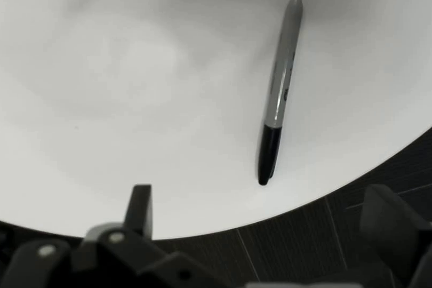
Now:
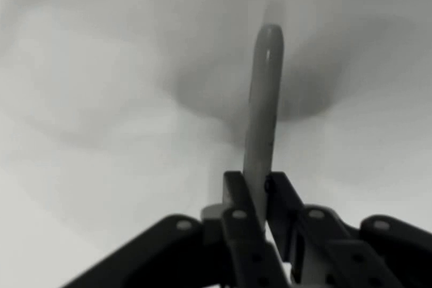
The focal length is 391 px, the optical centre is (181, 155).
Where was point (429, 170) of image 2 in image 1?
[359, 116]
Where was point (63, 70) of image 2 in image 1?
[105, 2]
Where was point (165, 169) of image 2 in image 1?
[169, 94]
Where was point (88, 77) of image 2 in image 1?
[123, 11]
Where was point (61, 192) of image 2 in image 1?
[83, 104]
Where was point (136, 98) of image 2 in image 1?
[156, 32]
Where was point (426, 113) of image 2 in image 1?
[361, 71]
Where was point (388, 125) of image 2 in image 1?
[334, 77]
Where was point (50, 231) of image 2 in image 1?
[67, 138]
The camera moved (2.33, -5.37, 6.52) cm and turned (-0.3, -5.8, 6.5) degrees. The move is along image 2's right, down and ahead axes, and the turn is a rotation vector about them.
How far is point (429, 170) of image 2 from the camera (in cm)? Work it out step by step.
Match in image 1: (359, 116)
Lens distortion: small
With the camera's turn undone = (359, 116) rotated by (0.3, 5.8, -6.5) degrees = (403, 89)
Shift in y = 89 - 170 = -81 px
Pixels from centre = 89 - 155 = -66 px
Depth = (focal length × move down - pixels from centre × move ahead) / shift = (391 × (-5.37) - (-66) × 6.52) / (-81) = (-2099.67 - (-430.32)) / (-81) = -1669.35 / (-81) = 20.6 cm
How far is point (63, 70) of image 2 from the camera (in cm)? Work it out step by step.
Match in image 1: (105, 2)
Lens distortion: small
With the camera's turn undone = (105, 2) rotated by (0.3, 5.8, -6.5) degrees = (129, 9)
Shift in x = 129 - 63 = 66 px
Pixels from centre = 129 - 181 = -52 px
Depth = (focal length × move right - pixels from centre × move ahead) / shift = (391 × 2.33 - (-52) × 6.52) / 66 = (911.03 - (-339.04)) / 66 = 1250.07 / 66 = 18.9 cm
